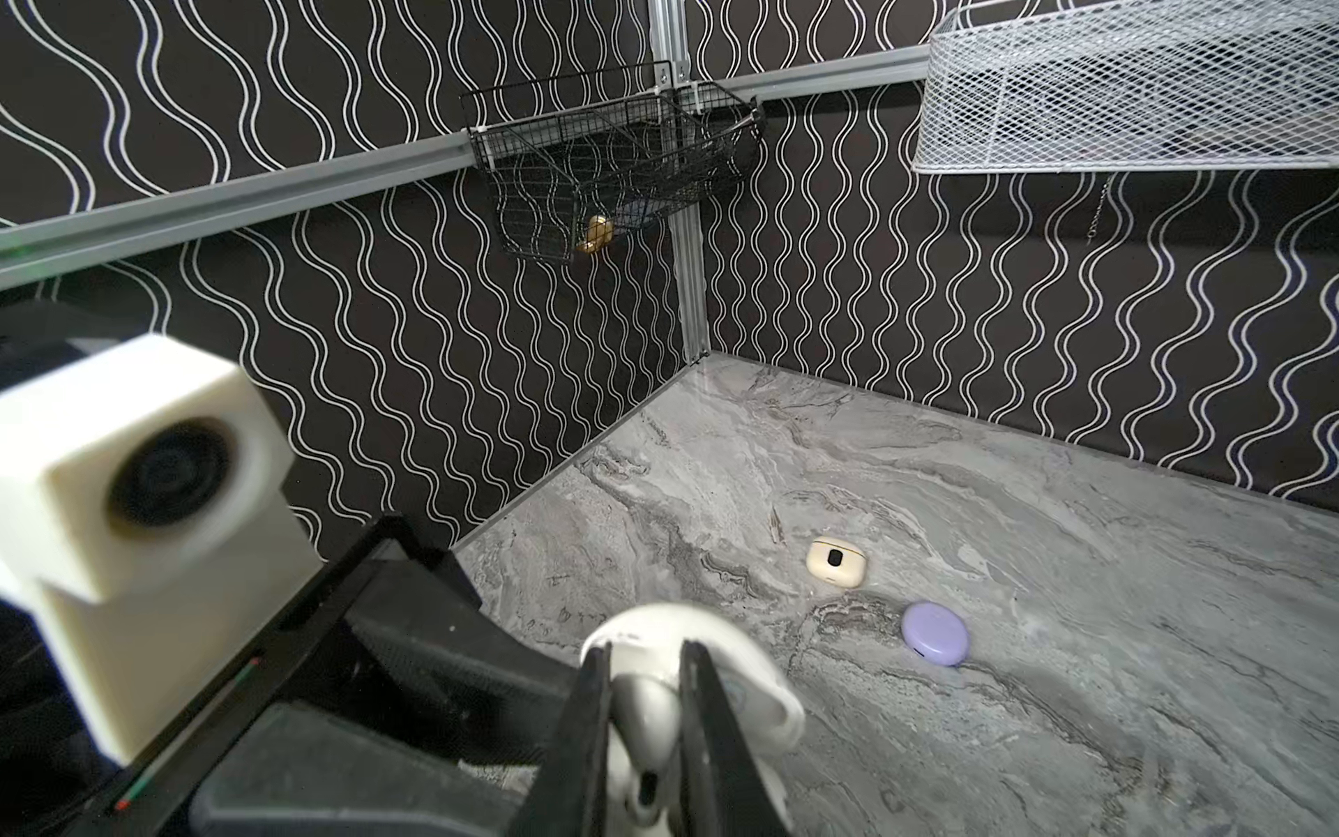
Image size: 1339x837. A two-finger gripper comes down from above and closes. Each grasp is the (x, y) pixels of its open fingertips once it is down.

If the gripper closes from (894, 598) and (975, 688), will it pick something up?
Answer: Yes

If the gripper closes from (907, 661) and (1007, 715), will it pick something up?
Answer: No

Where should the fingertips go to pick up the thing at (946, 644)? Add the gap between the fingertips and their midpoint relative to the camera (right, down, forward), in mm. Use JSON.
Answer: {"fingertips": [[889, 617], [979, 661]], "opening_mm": 68, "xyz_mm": [246, 186, 400]}

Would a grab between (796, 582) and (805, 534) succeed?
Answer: No

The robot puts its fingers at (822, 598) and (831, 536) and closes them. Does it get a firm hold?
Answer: Yes

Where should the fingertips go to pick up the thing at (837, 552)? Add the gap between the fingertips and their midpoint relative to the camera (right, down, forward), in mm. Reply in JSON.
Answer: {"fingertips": [[801, 554], [873, 580]], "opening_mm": 70, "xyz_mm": [191, 150, 468]}

